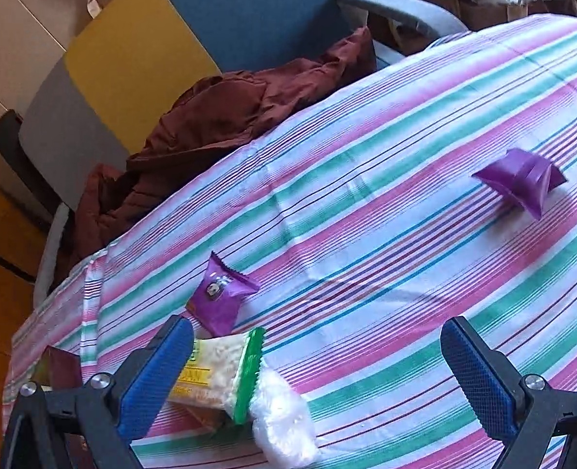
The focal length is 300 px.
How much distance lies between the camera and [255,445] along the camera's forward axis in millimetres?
171

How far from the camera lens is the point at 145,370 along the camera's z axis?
77 millimetres

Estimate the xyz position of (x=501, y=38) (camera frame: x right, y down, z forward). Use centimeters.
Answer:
(25.9, -24.7, 23.9)

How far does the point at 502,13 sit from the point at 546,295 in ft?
2.665

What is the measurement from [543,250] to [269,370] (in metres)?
0.195

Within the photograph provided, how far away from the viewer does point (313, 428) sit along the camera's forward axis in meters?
0.160

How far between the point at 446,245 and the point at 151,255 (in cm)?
31.4

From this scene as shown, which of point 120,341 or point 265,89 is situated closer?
point 120,341

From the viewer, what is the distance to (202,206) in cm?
32.7

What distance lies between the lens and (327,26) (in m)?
0.654

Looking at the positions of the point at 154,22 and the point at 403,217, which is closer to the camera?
the point at 403,217

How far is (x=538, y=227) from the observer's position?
0.147 meters

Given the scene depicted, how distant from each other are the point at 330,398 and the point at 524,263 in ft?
0.500

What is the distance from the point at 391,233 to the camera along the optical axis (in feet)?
0.668

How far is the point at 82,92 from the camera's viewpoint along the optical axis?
2.166 ft

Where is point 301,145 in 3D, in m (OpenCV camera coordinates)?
(0.013, -0.090, 0.295)

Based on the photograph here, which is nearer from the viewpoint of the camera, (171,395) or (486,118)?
(171,395)
